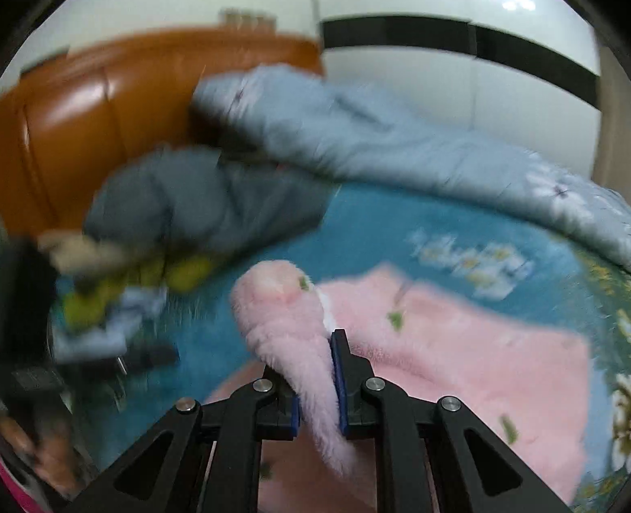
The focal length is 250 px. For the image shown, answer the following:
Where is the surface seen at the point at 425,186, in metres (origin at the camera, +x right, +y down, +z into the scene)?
(0.235, -0.154, 0.485)

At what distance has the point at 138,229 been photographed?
0.25 m

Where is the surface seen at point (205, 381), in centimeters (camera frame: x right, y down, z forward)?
(-11.3, 12.7, 21.3)

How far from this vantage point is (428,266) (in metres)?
0.34

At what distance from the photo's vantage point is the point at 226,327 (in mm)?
272

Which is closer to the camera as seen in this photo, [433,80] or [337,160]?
[337,160]

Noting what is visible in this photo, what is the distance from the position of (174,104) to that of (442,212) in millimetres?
814

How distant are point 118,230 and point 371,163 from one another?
1.666 ft

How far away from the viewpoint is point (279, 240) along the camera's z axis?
389 mm

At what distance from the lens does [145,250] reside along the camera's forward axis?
0.27 metres

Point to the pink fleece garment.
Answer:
(457, 360)

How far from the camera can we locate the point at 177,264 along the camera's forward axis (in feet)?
1.03

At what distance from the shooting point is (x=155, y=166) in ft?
1.02

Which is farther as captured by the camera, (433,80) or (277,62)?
(433,80)

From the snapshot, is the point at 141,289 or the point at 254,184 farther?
the point at 254,184

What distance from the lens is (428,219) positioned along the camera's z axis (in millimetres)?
437

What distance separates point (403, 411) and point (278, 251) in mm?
344

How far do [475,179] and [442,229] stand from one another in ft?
0.60
